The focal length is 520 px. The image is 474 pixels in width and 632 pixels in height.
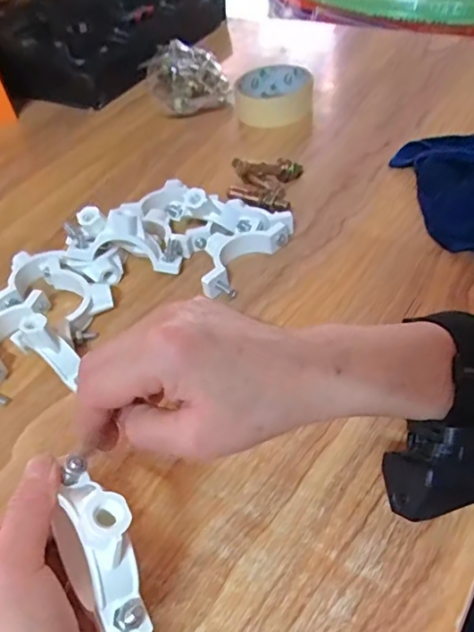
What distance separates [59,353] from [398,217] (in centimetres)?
29.9

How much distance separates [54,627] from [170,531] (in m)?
0.099

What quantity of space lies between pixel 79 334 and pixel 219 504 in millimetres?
175

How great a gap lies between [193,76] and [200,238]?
295mm

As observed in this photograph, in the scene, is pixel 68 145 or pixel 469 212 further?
pixel 68 145

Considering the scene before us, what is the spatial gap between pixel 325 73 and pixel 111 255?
414 mm

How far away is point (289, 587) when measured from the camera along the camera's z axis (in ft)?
0.813

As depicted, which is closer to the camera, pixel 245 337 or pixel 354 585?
pixel 245 337

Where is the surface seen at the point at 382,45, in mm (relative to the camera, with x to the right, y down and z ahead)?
(191, -347, 730)

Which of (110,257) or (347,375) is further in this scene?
(110,257)

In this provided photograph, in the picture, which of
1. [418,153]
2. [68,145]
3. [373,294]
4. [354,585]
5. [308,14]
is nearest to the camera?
[354,585]

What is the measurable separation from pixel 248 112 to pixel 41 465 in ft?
1.599

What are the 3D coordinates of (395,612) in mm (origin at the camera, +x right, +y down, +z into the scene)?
(77, 144, 234)

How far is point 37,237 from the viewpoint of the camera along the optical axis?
0.504 m

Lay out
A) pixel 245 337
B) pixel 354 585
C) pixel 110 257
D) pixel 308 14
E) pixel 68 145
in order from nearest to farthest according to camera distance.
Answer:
pixel 245 337
pixel 354 585
pixel 110 257
pixel 68 145
pixel 308 14

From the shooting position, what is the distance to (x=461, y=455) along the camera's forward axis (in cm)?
23.3

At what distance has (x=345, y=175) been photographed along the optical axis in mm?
516

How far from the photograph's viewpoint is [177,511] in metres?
0.285

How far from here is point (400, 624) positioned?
0.229m

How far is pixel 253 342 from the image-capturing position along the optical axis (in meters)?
0.219

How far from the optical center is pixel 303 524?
27.1 centimetres

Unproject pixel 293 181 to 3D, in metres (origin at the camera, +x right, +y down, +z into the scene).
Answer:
(0.053, -0.123, 0.511)

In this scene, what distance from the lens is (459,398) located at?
241mm
